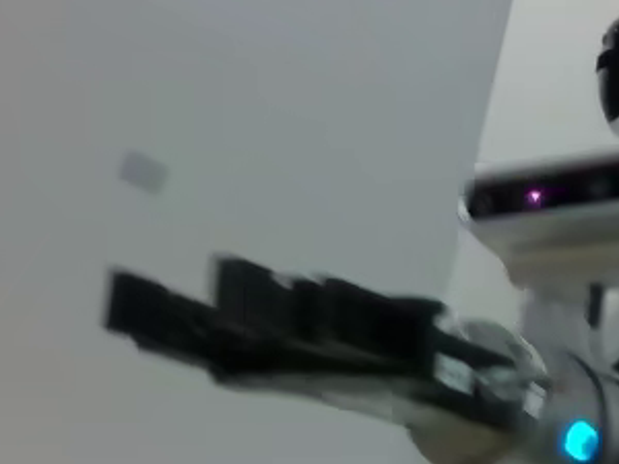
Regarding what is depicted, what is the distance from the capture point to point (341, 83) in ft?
2.618

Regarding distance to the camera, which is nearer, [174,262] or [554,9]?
[174,262]

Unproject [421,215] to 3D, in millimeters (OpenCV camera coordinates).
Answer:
(69, -10, 797)

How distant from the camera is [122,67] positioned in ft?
2.645

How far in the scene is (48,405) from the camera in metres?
0.816

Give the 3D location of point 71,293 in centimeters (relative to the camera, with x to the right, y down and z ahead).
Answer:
(-15.6, 4.0, 81.4)

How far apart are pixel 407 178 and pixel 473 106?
5.8cm

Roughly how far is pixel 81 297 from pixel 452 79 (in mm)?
273

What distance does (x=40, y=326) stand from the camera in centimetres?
81.5

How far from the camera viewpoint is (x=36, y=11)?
80.8 cm

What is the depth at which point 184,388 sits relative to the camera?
81.1 centimetres

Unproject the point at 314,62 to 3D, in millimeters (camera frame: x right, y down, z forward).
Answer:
(3, -105, 799)

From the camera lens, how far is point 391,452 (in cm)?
80.1

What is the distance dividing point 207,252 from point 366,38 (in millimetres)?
166

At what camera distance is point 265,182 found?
80.4 centimetres

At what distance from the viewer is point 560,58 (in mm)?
2587

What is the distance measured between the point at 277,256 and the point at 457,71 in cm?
15.8

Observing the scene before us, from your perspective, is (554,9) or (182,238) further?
(554,9)

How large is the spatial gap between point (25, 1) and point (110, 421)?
279 millimetres

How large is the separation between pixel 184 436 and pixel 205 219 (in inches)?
5.61
